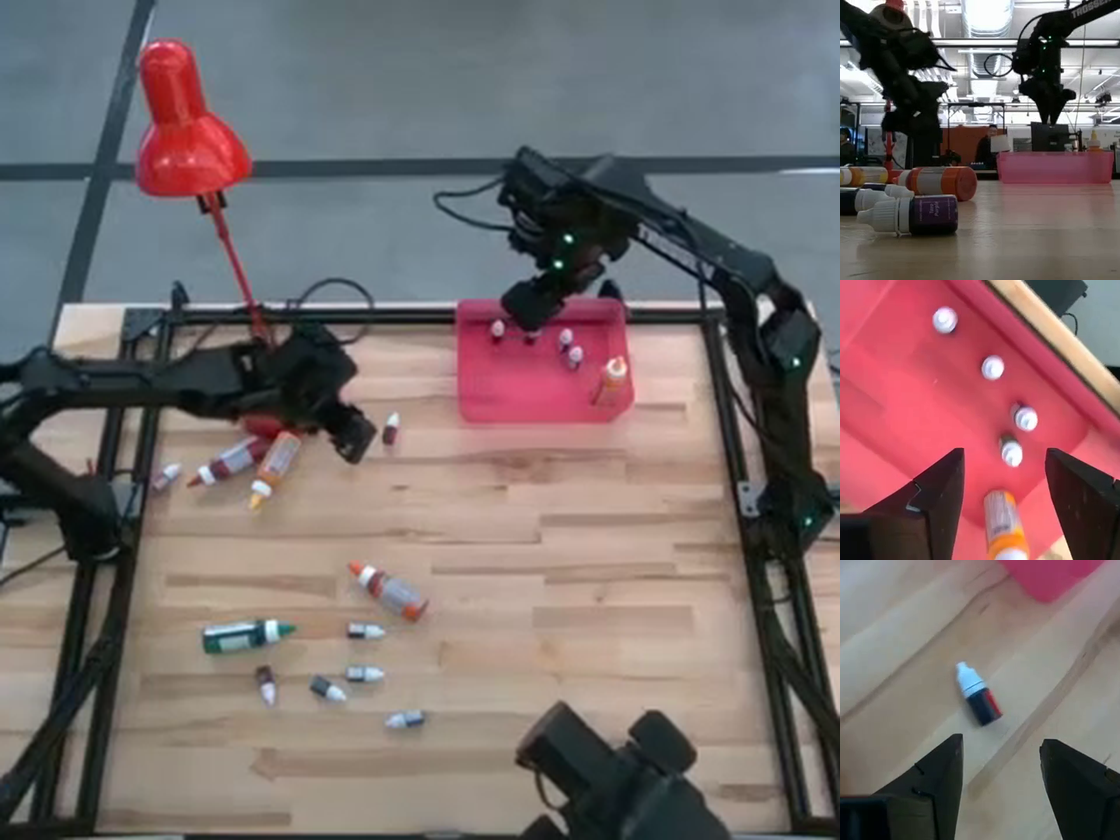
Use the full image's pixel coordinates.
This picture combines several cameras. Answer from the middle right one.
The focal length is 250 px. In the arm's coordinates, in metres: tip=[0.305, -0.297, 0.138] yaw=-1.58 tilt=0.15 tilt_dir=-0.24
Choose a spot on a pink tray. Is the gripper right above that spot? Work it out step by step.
Pink tray: pixel (863, 428)
Spot straight below the gripper: (992, 406)
Offset right in the picture ≈ -0.127 m
Offset up in the picture ≈ -0.020 m
Picture right, in the arm's axes = (cos(yaw), sin(yaw)) = (cos(-1.58), sin(-1.58)) = (-0.009, -1.000)
Picture up, in the arm's axes = (-sin(yaw), cos(yaw)) = (1.000, -0.009)
Move = offset right × picture right + offset up × picture up = -0.127 × (-0.009, -1.000) + (-0.020) × (1.000, -0.009) = (-0.019, 0.127) m
New position = tip + move = (0.305, -0.297) + (-0.019, 0.127) = (0.286, -0.170) m
Distance to move = √((-0.019)² + 0.127²) = 0.128 m
Lined up (within 0.02 m)? 0.128 ≥ 0.02, so no
